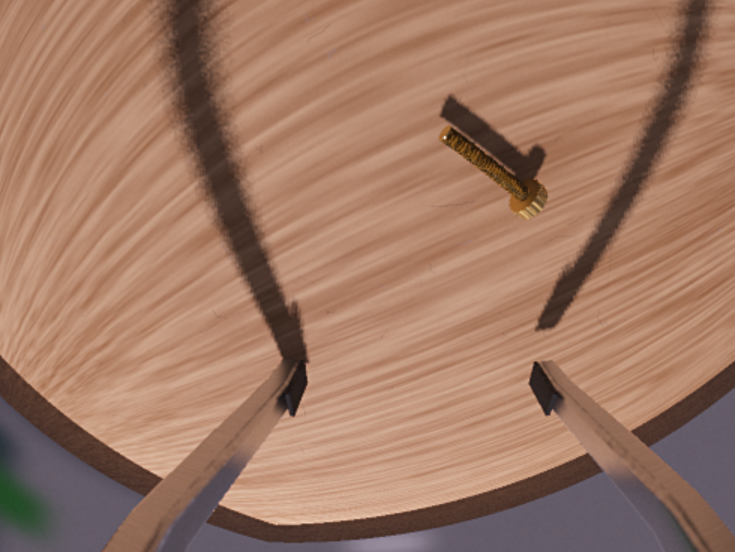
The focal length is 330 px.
distant one of the point at (458, 468), the bolt at (525, 195):
The point at (458, 468).
distance between the point at (386, 270) and the point at (447, 357):
54 millimeters.
the point at (479, 434) observed depth:
183 millimeters.
